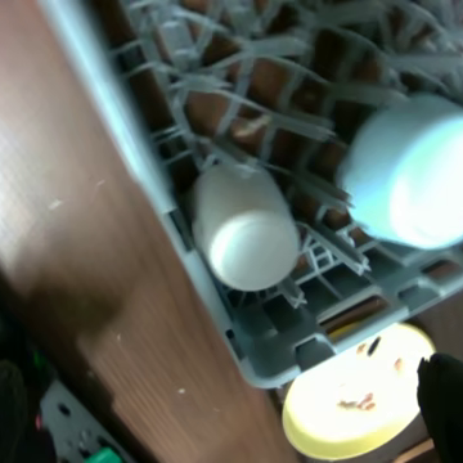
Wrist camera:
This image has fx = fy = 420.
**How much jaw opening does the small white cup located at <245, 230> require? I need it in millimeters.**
Around 62 mm across.

